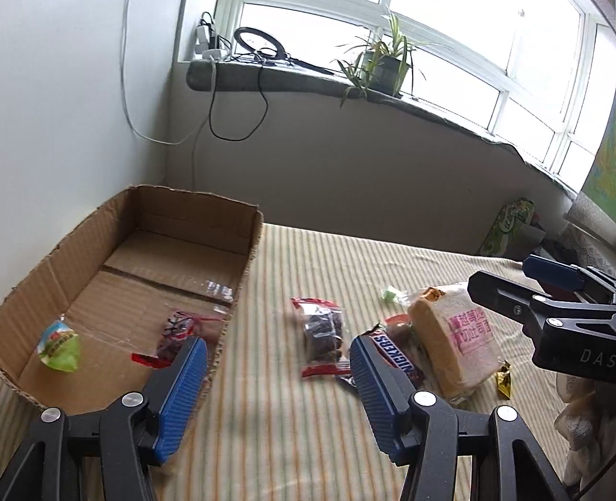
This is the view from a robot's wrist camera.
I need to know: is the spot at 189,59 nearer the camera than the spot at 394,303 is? no
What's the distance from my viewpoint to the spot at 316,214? 83.6 cm
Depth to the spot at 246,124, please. 67.0 cm
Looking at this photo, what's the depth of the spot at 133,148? 46.9 cm
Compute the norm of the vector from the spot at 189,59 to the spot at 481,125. 166.6 cm
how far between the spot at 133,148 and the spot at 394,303 51.9 cm
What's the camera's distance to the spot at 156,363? 17.7 cm
